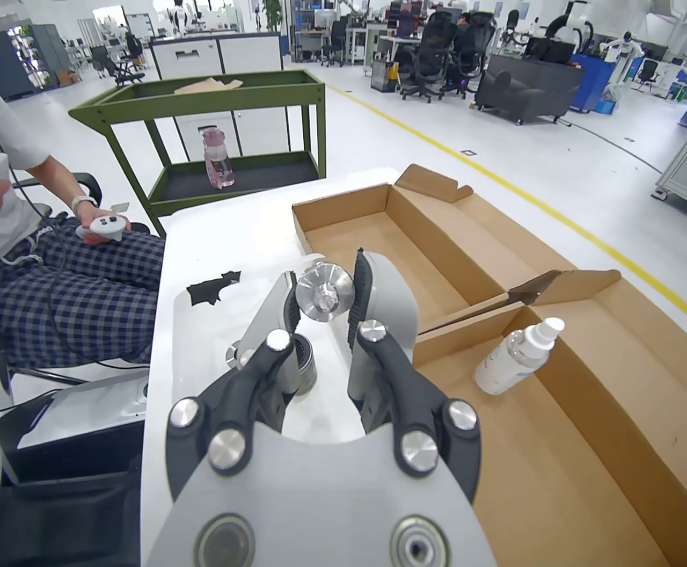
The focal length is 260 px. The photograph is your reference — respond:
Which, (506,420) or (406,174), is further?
(406,174)

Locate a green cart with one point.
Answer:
[214, 108]

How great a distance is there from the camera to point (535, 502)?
0.229 m

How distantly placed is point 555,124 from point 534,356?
4241 mm

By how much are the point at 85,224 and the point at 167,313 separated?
1.152 ft

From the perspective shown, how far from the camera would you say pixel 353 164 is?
7.086 ft

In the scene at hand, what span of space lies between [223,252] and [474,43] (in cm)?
463.9

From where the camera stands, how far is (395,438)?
6.0cm

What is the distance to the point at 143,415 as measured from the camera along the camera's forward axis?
505 millimetres

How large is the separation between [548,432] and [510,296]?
0.162m

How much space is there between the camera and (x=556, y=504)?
0.226 m

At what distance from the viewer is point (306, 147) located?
119.8 centimetres

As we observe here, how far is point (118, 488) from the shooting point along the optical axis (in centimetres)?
48.2

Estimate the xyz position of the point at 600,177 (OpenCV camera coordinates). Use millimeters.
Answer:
(2332, -832, 2036)

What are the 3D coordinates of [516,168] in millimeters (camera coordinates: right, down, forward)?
(1574, -904, 2115)

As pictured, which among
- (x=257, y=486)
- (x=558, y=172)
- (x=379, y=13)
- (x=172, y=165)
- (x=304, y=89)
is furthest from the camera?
(x=379, y=13)

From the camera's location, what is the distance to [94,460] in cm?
51.5

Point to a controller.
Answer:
[104,225]

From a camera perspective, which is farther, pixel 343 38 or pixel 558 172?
pixel 343 38
